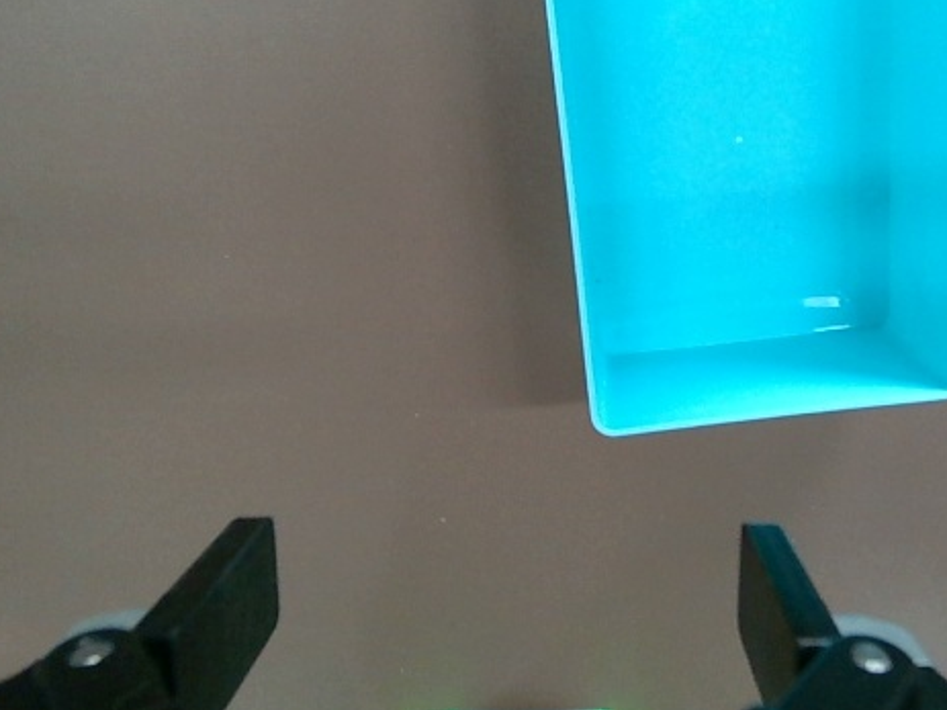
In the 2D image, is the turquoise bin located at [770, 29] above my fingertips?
Yes
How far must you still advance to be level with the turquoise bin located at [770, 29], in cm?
Approx. 38.6 cm
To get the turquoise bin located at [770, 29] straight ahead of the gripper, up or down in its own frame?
Up
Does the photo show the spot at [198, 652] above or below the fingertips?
Below
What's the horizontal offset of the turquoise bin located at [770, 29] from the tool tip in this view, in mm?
Right by 150 mm
